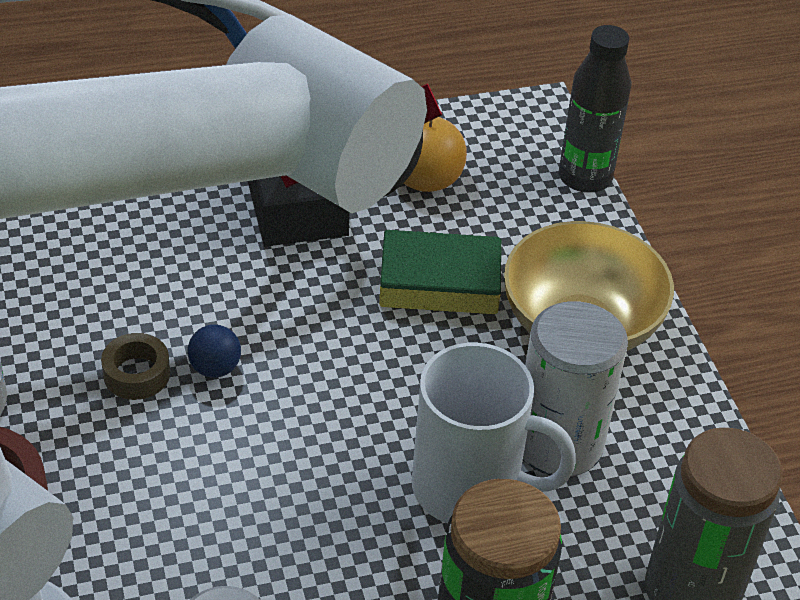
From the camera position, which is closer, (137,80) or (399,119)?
(137,80)

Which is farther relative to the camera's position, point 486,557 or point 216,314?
point 216,314

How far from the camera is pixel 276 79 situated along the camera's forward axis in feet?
2.633

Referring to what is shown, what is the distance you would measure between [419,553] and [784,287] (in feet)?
5.452

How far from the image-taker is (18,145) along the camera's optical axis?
0.706 metres

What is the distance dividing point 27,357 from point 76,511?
0.150 m

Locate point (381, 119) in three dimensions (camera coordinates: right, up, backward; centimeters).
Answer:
(-0.9, 9.2, -81.7)

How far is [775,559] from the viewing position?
1108 millimetres

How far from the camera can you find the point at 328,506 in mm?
1121

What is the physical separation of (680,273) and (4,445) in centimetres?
170.0

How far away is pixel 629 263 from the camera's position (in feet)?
4.148

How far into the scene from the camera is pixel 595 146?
1.319 m

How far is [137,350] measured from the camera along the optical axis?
1199 millimetres

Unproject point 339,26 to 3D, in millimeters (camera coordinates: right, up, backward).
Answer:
(-116, 523, -3049)

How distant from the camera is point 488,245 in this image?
1.267 m

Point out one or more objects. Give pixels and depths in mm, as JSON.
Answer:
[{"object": "sponge", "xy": [441, 272], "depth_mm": 1244}, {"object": "ball", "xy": [214, 351], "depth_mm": 1168}]

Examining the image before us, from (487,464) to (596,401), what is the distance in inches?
3.48

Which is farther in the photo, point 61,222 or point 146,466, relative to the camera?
point 61,222
